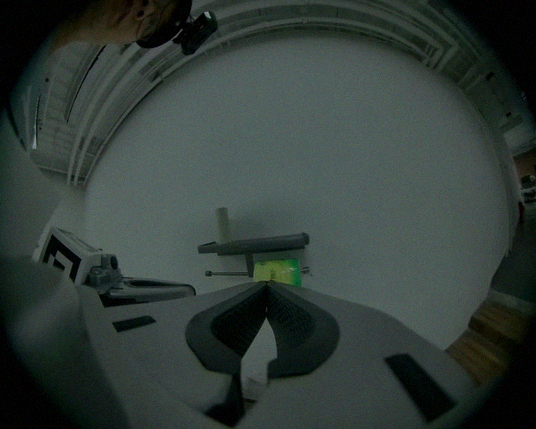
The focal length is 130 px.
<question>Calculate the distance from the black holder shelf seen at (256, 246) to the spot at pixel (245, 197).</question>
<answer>~174 mm.</answer>
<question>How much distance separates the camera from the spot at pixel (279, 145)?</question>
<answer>~381 mm.</answer>
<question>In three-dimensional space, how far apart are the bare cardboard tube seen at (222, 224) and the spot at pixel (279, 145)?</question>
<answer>~301 mm.</answer>
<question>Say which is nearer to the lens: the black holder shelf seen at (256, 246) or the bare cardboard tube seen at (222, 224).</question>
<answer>The black holder shelf.</answer>
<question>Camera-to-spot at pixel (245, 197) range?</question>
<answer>~393 mm.</answer>
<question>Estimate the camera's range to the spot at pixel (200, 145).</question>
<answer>~440 mm.</answer>
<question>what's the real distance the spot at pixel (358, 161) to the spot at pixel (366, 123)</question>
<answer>~175 mm.</answer>
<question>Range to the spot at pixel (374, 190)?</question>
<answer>~316 mm.</answer>
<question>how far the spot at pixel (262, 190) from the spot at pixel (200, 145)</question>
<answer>~330 mm.</answer>
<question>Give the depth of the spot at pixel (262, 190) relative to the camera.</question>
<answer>~384 mm.</answer>
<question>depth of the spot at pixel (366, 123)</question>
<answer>~327 mm.</answer>
